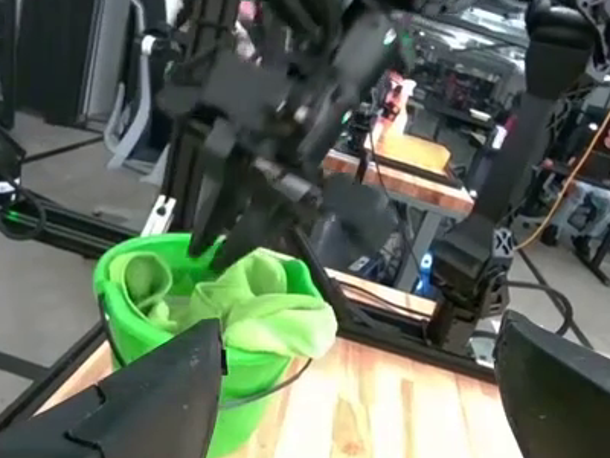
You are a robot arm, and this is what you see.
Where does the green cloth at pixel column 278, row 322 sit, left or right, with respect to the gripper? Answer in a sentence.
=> The green cloth at pixel column 278, row 322 lies to the gripper's left.
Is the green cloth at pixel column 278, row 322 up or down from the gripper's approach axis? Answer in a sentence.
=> For pointing at the green cloth at pixel column 278, row 322, the required vertical shift in the tool frame is down.
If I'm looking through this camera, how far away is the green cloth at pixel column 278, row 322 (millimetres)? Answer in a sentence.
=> Measured from the camera, the green cloth at pixel column 278, row 322 is 313 millimetres away.
